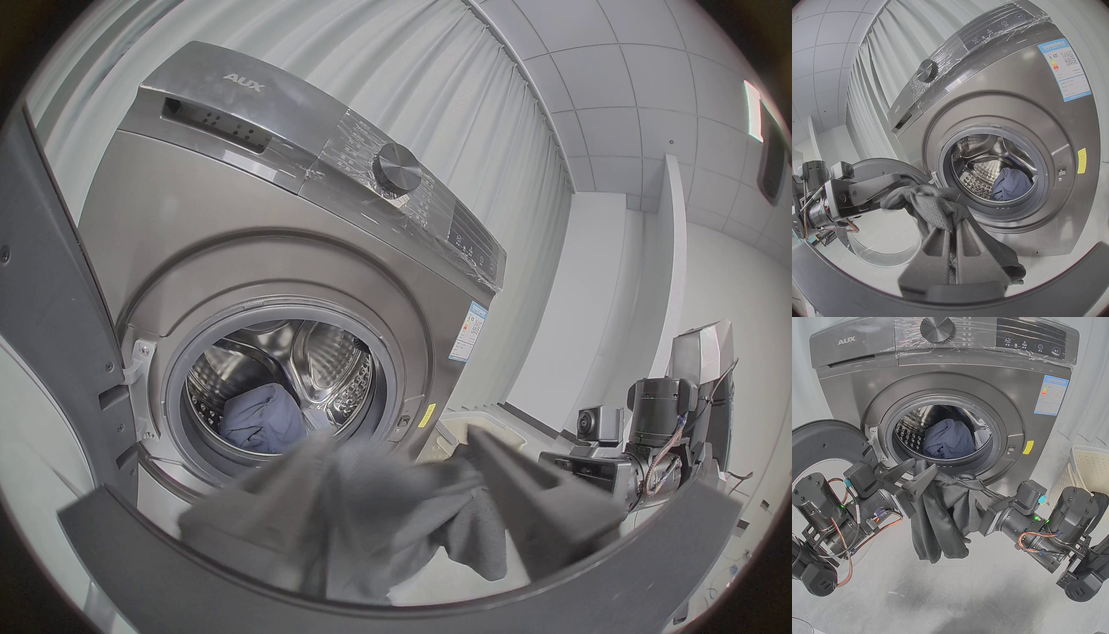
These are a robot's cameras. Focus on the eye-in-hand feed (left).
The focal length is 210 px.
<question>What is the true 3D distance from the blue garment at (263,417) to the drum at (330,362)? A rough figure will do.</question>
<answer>That's roughly 10 in.</answer>
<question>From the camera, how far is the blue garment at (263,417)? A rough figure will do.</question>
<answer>Approximately 15 in.</answer>
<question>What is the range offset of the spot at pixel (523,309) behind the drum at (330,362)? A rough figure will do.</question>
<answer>The spot at pixel (523,309) sits 47 in further back.</answer>
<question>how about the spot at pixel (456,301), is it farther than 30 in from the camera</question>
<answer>No</answer>
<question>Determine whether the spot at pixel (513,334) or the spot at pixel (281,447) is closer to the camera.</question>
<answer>It's the spot at pixel (281,447).</answer>
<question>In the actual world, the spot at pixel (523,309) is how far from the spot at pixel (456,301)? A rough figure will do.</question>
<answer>Roughly 71 in in a straight line.</answer>
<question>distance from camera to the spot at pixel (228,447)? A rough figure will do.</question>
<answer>The spot at pixel (228,447) sits about 10 in away.</answer>
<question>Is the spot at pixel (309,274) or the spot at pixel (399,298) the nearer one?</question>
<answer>The spot at pixel (309,274) is closest.</answer>
